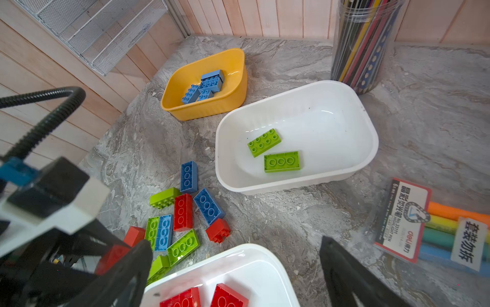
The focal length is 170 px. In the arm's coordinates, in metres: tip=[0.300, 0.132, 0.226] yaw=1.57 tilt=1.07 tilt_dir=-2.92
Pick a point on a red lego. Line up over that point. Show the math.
Red lego: at (218, 230)
Spot straight below the gripper: (284, 257)
Error right in the image ≈ -0.099 m
Error up in the image ≈ 0.038 m
Image right, in the arm's axes = (cos(yaw), sin(yaw)) = (cos(1.57), sin(1.57)) = (0.001, 1.000)
Image up, in the arm's axes = (-sin(yaw), cos(yaw)) = (-1.000, 0.001)
Move = error right × image right + error up × image up = -0.099 × (0.001, 1.000) + 0.038 × (-1.000, 0.001) = (-0.038, -0.099) m
New position = tip + move = (0.300, 0.132) + (-0.038, -0.099) = (0.262, 0.033) m
Distance to move = √((-0.038)² + (-0.099)²) = 0.106 m
Lined up already (within 0.02 m)? 0.106 ≥ 0.02, so no
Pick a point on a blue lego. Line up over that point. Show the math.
Blue lego: at (189, 167)
Spot straight below the gripper: (284, 257)
Error right in the image ≈ -0.181 m
Error up in the image ≈ 0.168 m
Image right, in the arm's axes = (cos(yaw), sin(yaw)) = (cos(1.57), sin(1.57)) = (0.001, 1.000)
Image up, in the arm's axes = (-sin(yaw), cos(yaw)) = (-1.000, 0.001)
Move = error right × image right + error up × image up = -0.181 × (0.001, 1.000) + 0.168 × (-1.000, 0.001) = (-0.168, -0.181) m
New position = tip + move = (0.300, 0.132) + (-0.168, -0.181) = (0.132, -0.049) m
Distance to move = √((-0.168)² + (-0.181)²) = 0.247 m
Lined up already (within 0.02 m)? 0.247 ≥ 0.02, so no
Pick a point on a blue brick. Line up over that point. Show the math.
Blue brick: at (166, 222)
Spot straight below the gripper: (284, 257)
Error right in the image ≈ -0.237 m
Error up in the image ≈ 0.066 m
Image right, in the arm's axes = (cos(yaw), sin(yaw)) = (cos(1.57), sin(1.57)) = (0.001, 1.000)
Image up, in the arm's axes = (-sin(yaw), cos(yaw)) = (-1.000, 0.001)
Move = error right × image right + error up × image up = -0.237 × (0.001, 1.000) + 0.066 × (-1.000, 0.001) = (-0.066, -0.237) m
New position = tip + move = (0.300, 0.132) + (-0.066, -0.237) = (0.234, -0.105) m
Distance to move = √((-0.066)² + (-0.237)²) = 0.246 m
Lined up already (within 0.02 m)? 0.246 ≥ 0.02, so no
